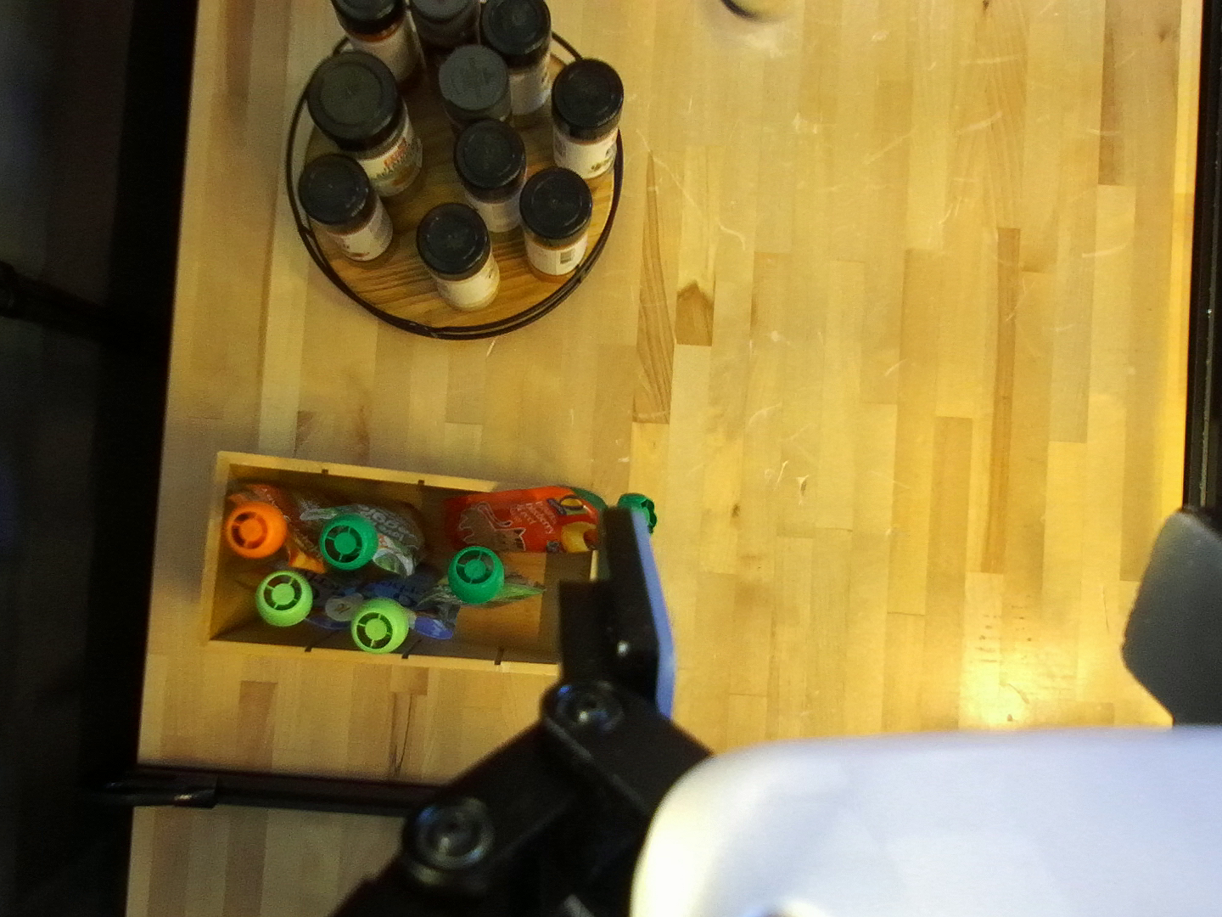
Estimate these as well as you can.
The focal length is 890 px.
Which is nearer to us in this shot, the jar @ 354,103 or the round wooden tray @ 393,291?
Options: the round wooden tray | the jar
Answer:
the jar
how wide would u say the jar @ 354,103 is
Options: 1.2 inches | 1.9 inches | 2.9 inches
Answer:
1.9 inches
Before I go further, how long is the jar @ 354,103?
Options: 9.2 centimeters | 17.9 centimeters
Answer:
9.2 centimeters
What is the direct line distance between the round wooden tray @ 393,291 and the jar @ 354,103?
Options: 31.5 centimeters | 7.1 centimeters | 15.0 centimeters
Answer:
15.0 centimeters
